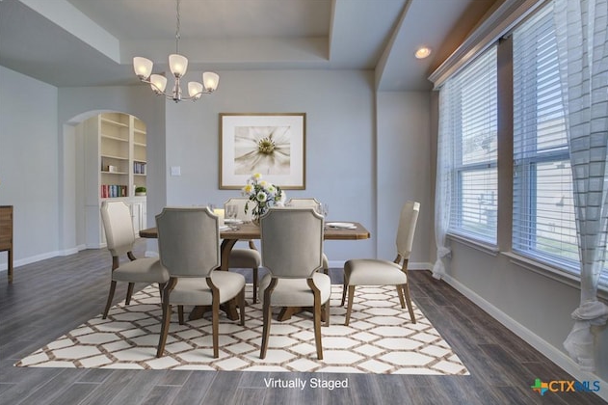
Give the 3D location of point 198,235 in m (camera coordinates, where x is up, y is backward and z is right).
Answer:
(-0.20, -2.17, -0.64)

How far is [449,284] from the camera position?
3965 mm

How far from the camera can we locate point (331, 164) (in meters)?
4.93

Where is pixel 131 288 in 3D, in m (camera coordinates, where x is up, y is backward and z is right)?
(-0.76, -3.16, -1.53)

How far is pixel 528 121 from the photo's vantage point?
261cm

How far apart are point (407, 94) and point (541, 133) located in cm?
251

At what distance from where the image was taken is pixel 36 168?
207 inches

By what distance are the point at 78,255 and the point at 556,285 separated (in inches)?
249

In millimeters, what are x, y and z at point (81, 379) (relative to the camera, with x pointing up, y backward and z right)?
(-981, -1987, -1236)

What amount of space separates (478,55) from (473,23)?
514 millimetres

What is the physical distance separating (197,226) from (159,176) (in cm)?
362

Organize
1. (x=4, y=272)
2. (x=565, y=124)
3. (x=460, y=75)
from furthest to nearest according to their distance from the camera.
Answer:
(x=4, y=272) > (x=460, y=75) > (x=565, y=124)

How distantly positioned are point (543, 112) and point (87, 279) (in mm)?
4819

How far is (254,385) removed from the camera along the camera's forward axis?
1.92m

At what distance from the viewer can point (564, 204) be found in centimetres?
222

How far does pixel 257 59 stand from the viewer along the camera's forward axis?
4653mm

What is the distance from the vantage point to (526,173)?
2.63 metres

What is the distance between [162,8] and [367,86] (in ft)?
8.77

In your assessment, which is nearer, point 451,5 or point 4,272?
point 451,5

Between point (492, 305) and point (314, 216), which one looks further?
point (492, 305)

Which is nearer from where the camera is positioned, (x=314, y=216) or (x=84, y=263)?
(x=314, y=216)

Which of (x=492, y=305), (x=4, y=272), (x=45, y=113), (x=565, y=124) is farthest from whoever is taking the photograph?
(x=45, y=113)

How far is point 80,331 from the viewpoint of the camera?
2.66m
